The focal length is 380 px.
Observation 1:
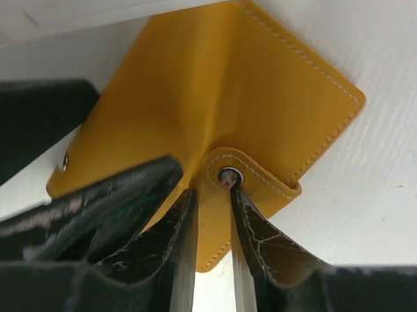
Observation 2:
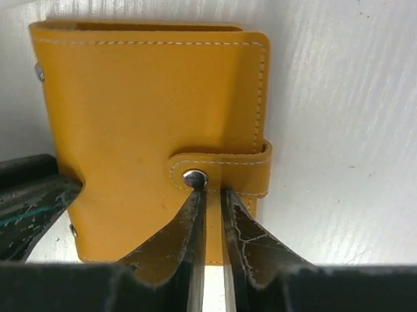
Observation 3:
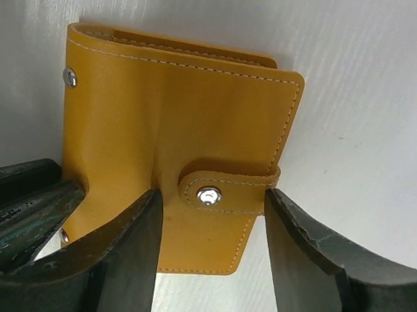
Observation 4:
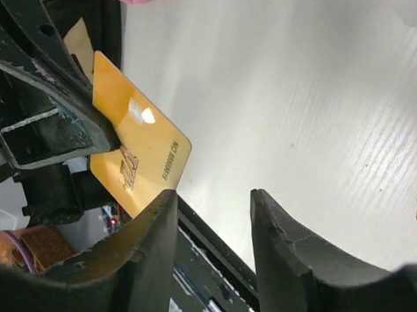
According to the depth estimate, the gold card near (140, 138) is 15 cm from the camera.
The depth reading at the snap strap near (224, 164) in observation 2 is 15 cm.
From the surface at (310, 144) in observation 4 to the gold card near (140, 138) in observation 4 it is 20 cm.
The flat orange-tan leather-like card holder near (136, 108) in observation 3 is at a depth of 13 cm.
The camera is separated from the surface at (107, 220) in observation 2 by 16 cm.
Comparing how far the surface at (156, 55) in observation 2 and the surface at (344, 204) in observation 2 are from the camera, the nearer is the surface at (156, 55) in observation 2.
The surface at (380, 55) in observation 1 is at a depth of 14 cm.
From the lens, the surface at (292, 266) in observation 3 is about 10 cm away.
